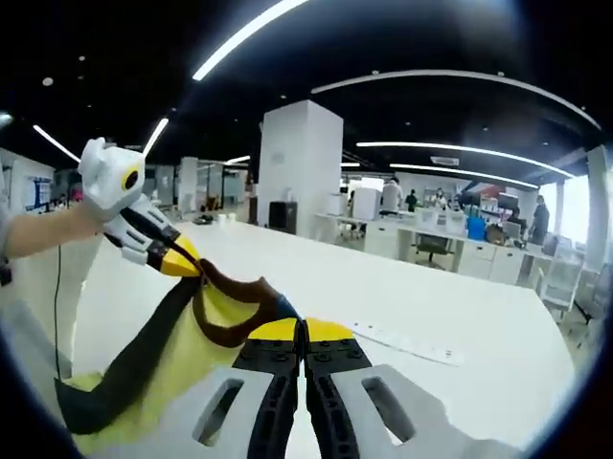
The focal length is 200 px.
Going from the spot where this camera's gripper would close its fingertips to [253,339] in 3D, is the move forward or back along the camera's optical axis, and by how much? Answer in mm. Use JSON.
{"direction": "back", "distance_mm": 46}

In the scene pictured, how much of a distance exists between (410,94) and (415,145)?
211.7 centimetres

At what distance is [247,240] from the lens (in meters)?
1.119

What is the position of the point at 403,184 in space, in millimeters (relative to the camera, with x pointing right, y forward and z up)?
(3016, 5409, 1372)

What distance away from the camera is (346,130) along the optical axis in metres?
4.144

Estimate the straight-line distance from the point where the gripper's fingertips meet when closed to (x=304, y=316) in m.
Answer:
0.357

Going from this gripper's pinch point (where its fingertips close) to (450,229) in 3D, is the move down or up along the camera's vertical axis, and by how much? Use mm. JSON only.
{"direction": "up", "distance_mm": 66}

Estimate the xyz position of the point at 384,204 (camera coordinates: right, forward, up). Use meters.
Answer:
(1.701, 3.946, 0.537)

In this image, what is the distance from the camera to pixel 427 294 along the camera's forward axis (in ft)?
1.805

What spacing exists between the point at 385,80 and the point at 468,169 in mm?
4736

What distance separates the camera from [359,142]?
4818 mm

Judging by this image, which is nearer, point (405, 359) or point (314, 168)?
point (405, 359)

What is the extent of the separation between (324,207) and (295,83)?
2.030 m

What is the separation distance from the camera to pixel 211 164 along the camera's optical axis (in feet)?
18.232

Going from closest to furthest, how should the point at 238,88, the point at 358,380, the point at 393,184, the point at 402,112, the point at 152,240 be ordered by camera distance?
the point at 358,380, the point at 152,240, the point at 238,88, the point at 402,112, the point at 393,184

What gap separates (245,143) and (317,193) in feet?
10.118

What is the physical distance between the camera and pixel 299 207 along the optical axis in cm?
298.4

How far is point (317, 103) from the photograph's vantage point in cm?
288.3

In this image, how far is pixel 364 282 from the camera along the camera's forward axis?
0.652 m

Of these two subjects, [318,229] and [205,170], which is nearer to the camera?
[318,229]

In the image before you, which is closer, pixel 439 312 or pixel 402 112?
pixel 439 312

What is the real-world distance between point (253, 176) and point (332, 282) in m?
3.373

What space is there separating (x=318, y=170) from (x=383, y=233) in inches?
58.15

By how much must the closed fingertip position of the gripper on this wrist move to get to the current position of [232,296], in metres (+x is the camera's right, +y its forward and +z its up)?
(-0.076, 0.044, -0.006)

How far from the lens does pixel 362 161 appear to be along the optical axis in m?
5.067

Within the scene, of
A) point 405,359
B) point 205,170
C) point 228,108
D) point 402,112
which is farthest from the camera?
point 205,170

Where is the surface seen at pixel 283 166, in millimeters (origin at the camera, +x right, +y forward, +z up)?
(-291, 3078, 995)
